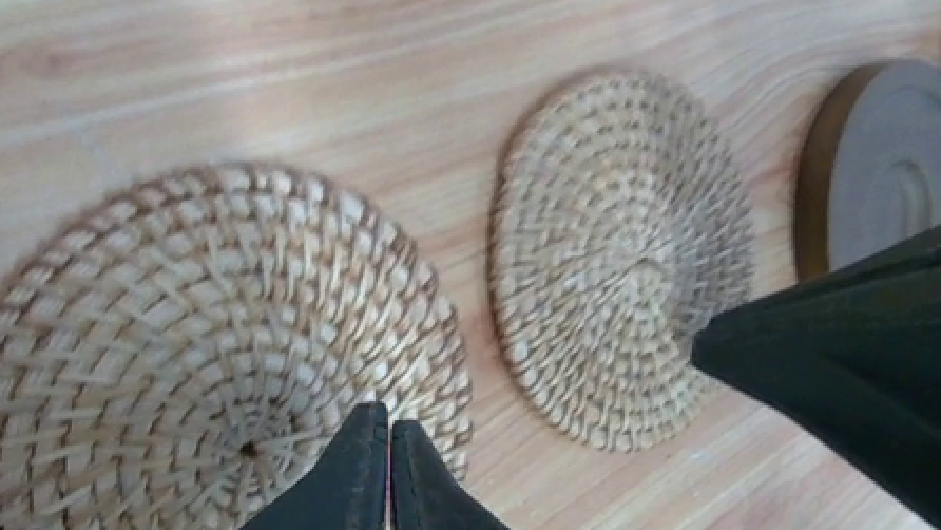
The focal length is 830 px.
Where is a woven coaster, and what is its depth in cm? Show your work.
Location: (621, 214)
Edge pixels: (620, 72), (620, 450)
Size in the image = 450 − 72 = 378 px
Actual size ≈ 9.7 cm
Depth = focal length × actual size / size in the image = 830 × 9.7 / 378 = 21.3 cm
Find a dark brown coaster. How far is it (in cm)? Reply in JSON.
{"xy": [889, 169], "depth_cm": 27.8}
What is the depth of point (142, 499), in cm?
15.0
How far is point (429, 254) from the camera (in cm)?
18.6
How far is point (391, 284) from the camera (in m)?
0.18
